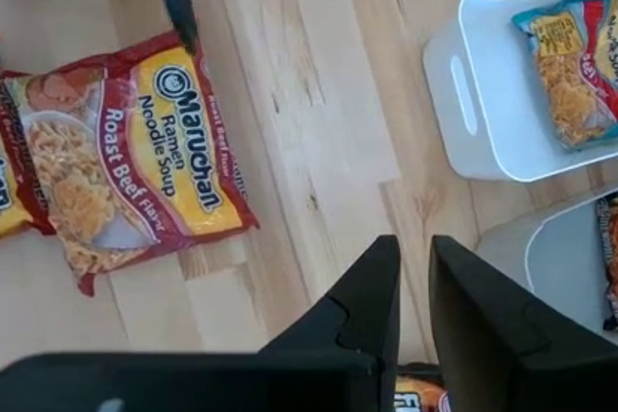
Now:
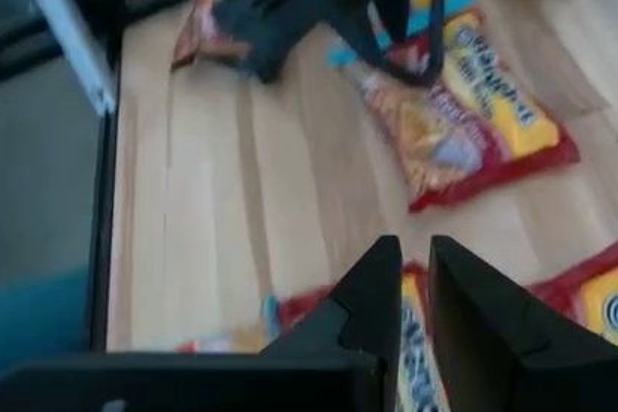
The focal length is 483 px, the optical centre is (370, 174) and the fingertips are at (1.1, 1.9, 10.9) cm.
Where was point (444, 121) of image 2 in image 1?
out of view
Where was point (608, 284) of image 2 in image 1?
[165, 57]
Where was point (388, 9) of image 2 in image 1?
out of view
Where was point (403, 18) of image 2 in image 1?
out of view
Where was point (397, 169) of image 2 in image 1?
out of view
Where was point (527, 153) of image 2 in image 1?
out of view
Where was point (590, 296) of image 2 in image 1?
[147, 67]
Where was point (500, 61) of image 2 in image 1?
out of view
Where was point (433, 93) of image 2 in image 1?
out of view
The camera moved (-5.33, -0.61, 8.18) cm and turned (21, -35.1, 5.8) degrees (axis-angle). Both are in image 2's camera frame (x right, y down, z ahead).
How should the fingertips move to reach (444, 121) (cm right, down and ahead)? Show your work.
Same point in image 1: out of view, so can't triangulate
Depth: about 31.1 cm
Right of the camera = (x - centre x) * depth / focal length = (444 - 370) * 31.1 / 483 = 4.8 cm
Down from the camera = (y - centre y) * depth / focal length = (121 - 174) * 31.1 / 483 = -3.4 cm
From the fingertips = (right, down, depth) - fingertips = (4.8, -3.4, 31.1) - (1.1, 1.9, 10.9) = (3.7, -5.3, 20.2) cm
Between the fingers? no
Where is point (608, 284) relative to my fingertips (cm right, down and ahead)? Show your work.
Same point in image 1: (165, 57)
Lens distortion: small
Without the rotation = (165, 57) rotated by (-21, 35.1, -5.8) degrees = (476, 248)
Shift in x = 476 - 608 = -132 px
Pixels from centre = 476 - 370 = 106 px
Depth = (focal length * move right - pixels from centre * move ahead) / shift = (483 * (-5.33) - 106 * 8.18) / (-132) = (-2574.39 - 867.08) / (-132) = -3441.47 / (-132) = 26.1 cm
Right of the camera = (x - centre x) * depth / focal length = (608 - 370) * 26.1 / 483 = 12.9 cm
Down from the camera = (y - centre y) * depth / focal length = (284 - 174) * 26.1 / 483 = 5.9 cm
From the fingertips = (right, down, depth) - fingertips = (12.9, 5.9, 26.1) - (1.1, 1.9, 10.9) = (11.8, 4.0, 15.2) cm
Between the fingers? no
